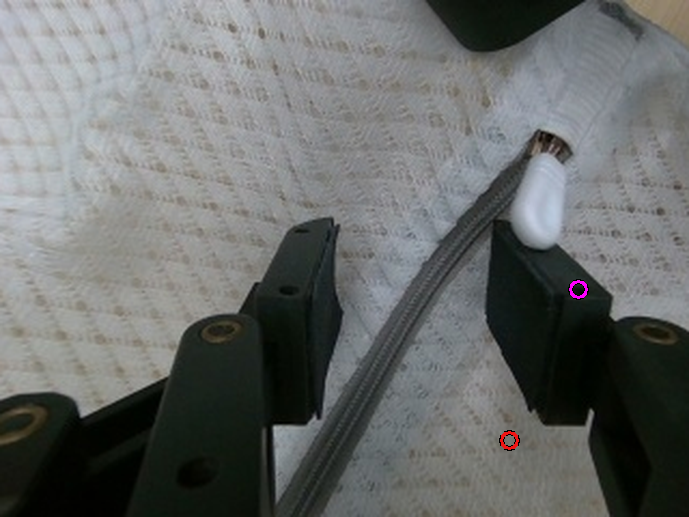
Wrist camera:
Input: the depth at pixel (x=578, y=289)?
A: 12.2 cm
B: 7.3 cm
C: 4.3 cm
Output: B
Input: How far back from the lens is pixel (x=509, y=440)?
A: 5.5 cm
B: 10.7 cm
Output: B
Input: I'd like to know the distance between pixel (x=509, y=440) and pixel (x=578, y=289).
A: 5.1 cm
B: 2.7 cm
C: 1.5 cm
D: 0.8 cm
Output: A
